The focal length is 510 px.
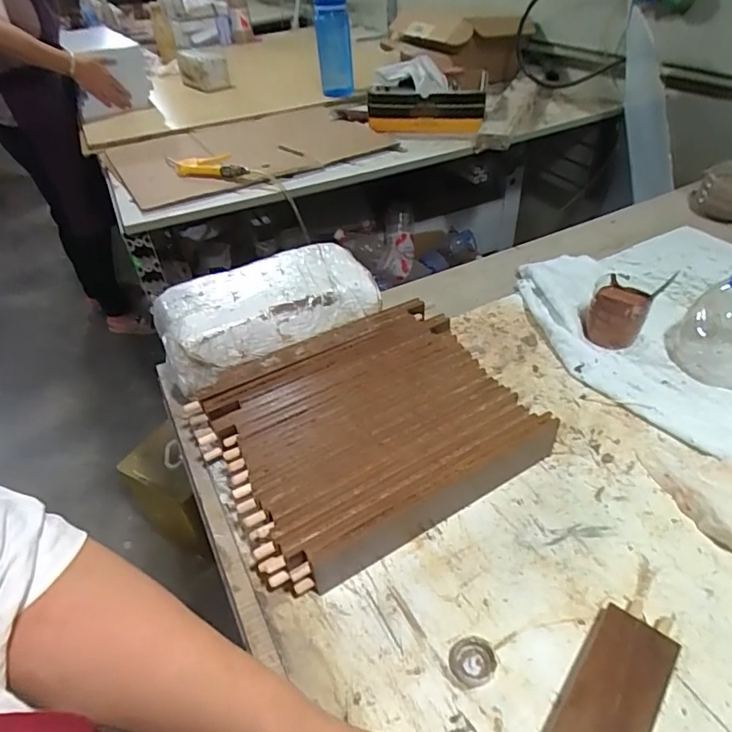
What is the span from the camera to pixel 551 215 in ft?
5.258

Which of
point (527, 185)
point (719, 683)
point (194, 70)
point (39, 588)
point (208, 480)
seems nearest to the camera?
point (39, 588)

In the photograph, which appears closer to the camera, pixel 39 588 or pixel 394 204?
pixel 39 588

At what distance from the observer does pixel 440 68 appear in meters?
1.317

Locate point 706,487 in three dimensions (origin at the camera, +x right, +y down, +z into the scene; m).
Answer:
(0.298, 0.107, 0.443)

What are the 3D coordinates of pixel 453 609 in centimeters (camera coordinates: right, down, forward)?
(6.8, 18.9, 39.4)

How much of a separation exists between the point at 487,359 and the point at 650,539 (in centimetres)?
26.5

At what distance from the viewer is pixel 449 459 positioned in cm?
43.9

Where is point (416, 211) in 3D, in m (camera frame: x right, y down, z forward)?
(0.161, -0.491, 1.633)

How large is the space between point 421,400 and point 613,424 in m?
0.207

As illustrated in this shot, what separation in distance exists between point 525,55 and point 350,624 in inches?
65.62

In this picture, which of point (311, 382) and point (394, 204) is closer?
point (311, 382)

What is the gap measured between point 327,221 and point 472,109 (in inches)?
18.37

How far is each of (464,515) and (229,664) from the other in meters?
0.242

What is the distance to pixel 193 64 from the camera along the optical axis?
2226 mm

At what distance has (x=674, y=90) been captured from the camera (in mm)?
984

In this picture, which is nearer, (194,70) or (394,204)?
(394,204)

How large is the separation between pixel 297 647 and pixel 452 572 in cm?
13.3

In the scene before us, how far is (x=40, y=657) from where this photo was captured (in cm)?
25.7

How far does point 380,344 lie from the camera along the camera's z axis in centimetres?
56.7

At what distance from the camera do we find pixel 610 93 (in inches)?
52.52

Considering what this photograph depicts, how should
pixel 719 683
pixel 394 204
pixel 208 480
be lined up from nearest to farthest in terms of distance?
pixel 719 683 → pixel 208 480 → pixel 394 204

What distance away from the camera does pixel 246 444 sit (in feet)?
1.563
